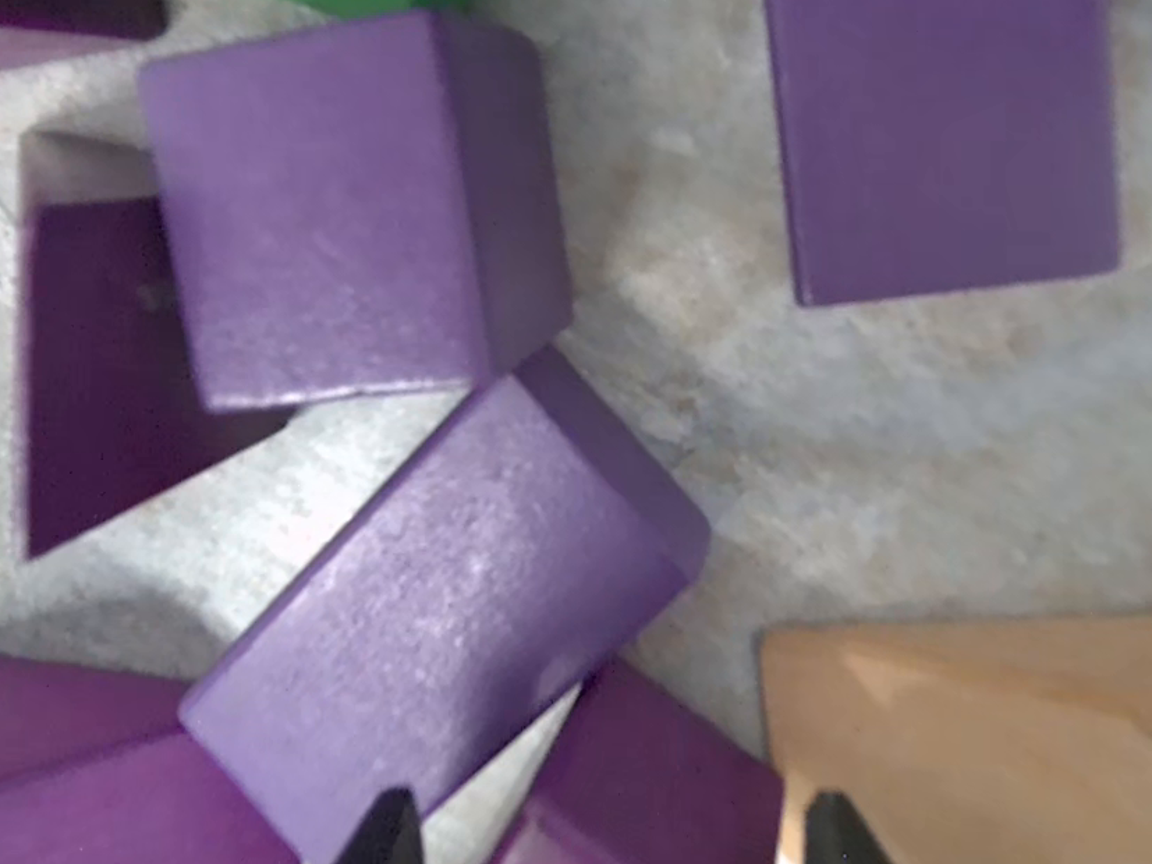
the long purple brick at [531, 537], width about 2.6 cm
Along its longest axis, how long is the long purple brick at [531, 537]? about 5.5 cm
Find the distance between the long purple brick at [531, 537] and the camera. about 9.4 cm
